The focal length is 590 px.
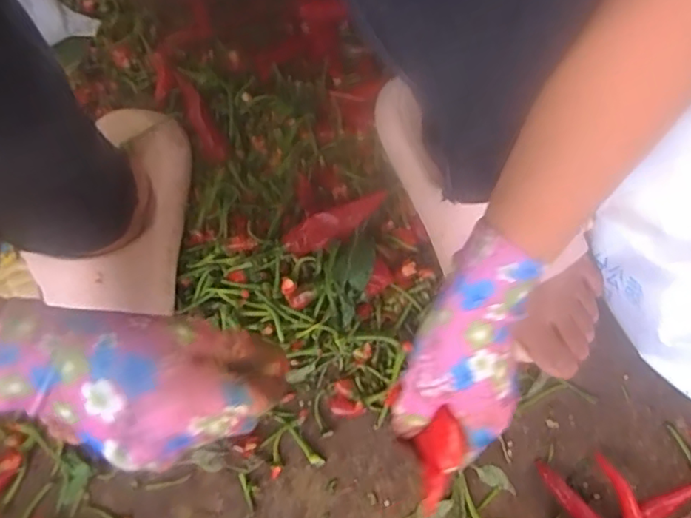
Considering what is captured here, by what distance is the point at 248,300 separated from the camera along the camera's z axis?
0.488 metres

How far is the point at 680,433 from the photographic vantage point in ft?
1.403

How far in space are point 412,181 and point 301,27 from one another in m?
0.195

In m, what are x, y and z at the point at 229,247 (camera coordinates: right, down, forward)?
(-0.090, -0.008, 0.498)

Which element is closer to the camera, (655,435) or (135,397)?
(135,397)

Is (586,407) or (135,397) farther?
(586,407)

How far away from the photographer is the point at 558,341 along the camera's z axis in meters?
0.426

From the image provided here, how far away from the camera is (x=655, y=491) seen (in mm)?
418

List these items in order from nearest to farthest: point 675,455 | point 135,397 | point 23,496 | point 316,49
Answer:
point 135,397, point 675,455, point 23,496, point 316,49

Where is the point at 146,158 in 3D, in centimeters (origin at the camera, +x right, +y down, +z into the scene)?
(-15.5, -7.9, 51.2)

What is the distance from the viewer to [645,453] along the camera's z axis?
430mm

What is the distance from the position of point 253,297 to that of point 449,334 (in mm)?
225

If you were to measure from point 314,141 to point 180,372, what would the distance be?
0.864 feet

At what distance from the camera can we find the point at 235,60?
553 mm

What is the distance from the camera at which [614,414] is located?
441 mm

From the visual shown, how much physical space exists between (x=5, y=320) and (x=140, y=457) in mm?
92

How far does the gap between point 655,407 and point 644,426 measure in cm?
1.8

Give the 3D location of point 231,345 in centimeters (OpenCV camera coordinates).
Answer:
(-6.1, 4.9, 33.7)

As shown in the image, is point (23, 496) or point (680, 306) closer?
point (680, 306)

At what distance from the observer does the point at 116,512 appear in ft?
1.564

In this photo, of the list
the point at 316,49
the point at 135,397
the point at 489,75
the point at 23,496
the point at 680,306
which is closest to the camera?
the point at 489,75

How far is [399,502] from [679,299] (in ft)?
0.844

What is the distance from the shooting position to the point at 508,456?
44.2 cm
